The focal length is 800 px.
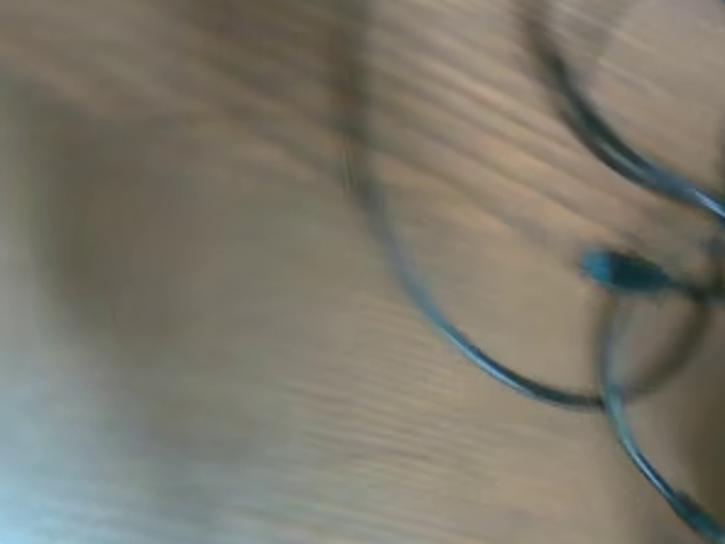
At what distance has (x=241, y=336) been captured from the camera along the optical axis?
0.963 ft

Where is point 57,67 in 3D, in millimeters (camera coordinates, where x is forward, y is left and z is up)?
(284, 109, 72)

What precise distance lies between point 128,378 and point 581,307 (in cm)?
19.0

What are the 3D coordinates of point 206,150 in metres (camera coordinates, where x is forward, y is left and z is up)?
(0.298, 0.058, 0.045)

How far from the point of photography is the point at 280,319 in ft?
0.982

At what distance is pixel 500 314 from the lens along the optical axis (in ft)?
1.085

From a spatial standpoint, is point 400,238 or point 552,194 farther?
point 552,194

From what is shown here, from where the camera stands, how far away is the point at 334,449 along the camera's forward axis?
30.0 centimetres

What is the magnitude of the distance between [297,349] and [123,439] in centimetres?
7.1

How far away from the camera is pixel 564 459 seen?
0.333 meters

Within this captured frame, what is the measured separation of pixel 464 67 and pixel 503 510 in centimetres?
18.4

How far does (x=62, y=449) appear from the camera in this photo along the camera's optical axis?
26.8cm

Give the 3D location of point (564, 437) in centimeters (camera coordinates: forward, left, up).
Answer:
(33.4, -8.5, -7.0)

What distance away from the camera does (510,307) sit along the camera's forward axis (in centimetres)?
33.3

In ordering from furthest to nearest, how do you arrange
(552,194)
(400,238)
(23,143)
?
(552,194)
(400,238)
(23,143)

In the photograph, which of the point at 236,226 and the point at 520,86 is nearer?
the point at 236,226

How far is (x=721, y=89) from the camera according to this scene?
385 mm

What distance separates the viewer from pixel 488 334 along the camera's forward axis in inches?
12.91

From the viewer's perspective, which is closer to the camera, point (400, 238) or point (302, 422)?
point (302, 422)

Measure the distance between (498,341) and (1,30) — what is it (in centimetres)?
22.0

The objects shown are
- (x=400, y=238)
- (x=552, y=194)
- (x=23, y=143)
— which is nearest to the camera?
(x=23, y=143)

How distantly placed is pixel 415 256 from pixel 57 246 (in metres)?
0.135

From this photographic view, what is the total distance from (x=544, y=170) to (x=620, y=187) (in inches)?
1.54
